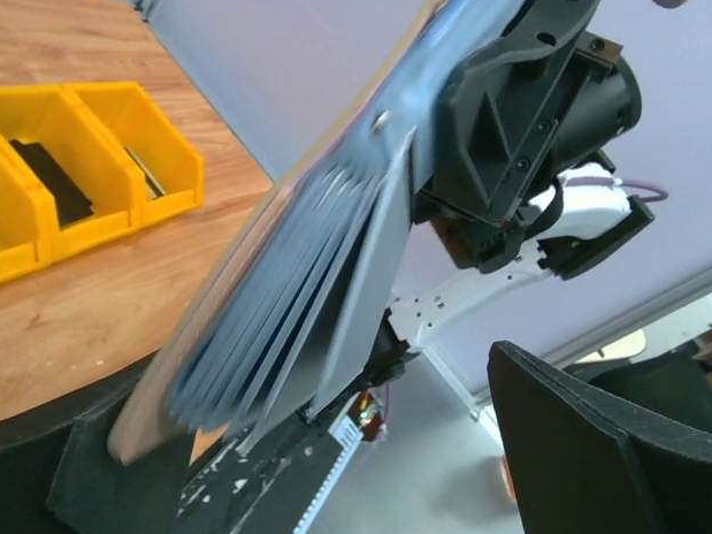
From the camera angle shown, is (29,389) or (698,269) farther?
(698,269)

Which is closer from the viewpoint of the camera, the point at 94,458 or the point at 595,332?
the point at 94,458

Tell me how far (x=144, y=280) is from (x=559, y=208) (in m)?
0.459

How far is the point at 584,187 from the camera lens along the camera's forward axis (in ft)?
1.452

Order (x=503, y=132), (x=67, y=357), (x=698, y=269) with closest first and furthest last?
(x=503, y=132) < (x=67, y=357) < (x=698, y=269)

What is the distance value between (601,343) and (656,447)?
34.40 inches

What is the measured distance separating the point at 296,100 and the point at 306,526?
2.357ft

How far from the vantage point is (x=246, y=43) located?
0.936 m

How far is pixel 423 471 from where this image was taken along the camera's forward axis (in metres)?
0.751

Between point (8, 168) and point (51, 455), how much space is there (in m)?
0.488

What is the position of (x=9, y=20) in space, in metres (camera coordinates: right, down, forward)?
(-0.477, -0.340, 0.673)

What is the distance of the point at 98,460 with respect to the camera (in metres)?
0.082

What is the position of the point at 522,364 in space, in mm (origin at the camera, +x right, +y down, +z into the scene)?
(38, 22, 114)

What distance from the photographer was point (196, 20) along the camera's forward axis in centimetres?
96.0

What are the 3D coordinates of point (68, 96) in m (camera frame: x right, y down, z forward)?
(-0.328, -0.194, 0.558)

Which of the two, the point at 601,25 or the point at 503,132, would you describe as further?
the point at 601,25

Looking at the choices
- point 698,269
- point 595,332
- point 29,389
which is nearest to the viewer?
point 29,389

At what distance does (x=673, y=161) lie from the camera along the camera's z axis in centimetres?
73.2

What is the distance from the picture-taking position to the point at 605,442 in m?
0.077

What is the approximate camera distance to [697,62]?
685 mm

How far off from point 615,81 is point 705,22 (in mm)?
563

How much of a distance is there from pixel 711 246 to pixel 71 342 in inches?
33.96

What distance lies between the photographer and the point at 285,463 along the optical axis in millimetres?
575
